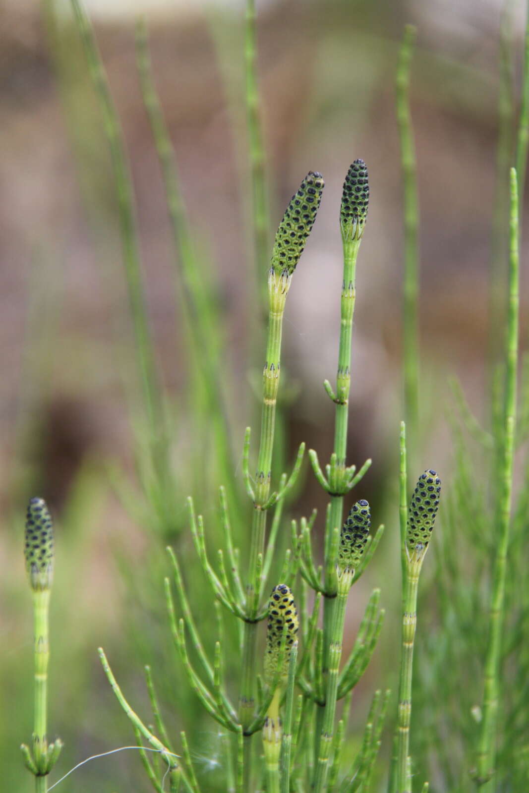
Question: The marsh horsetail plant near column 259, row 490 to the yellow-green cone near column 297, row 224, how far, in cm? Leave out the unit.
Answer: 6.4

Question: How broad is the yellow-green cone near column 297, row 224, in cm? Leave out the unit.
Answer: 0.7

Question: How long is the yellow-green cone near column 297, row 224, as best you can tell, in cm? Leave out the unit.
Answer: 2.4

